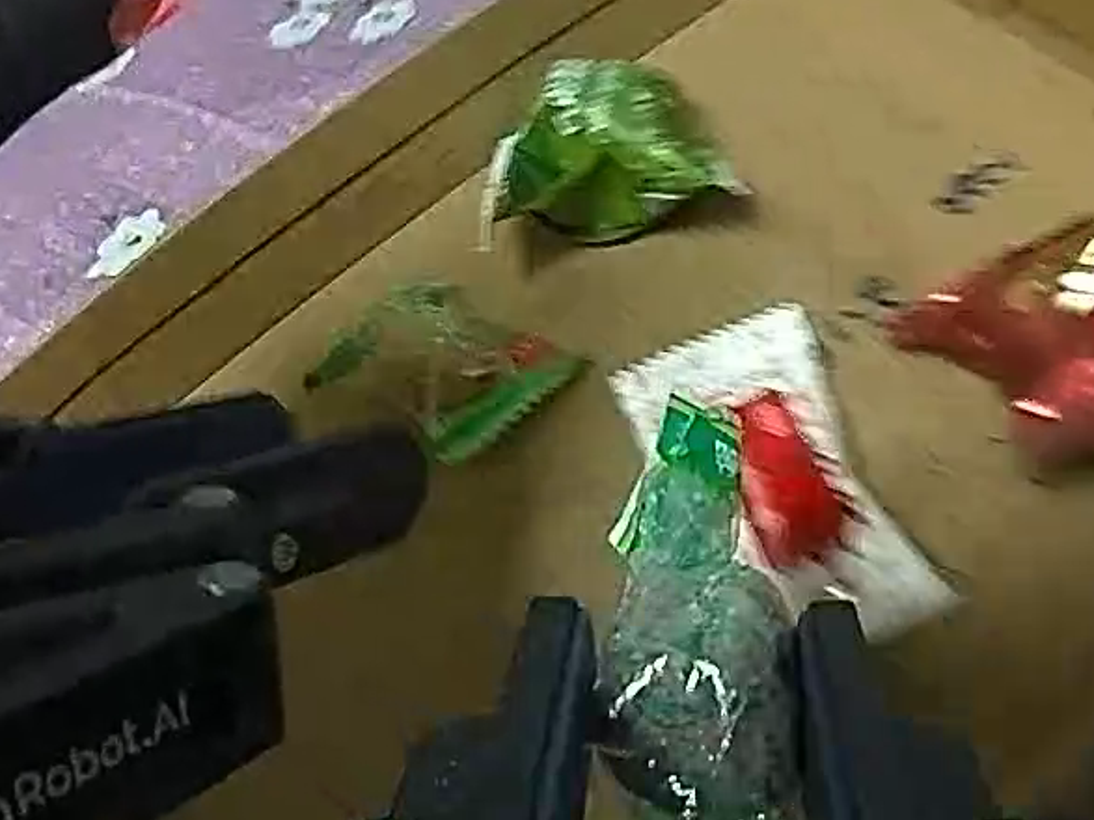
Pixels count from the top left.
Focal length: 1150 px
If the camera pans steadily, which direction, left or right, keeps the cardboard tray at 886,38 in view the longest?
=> right
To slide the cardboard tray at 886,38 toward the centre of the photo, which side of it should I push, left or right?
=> right
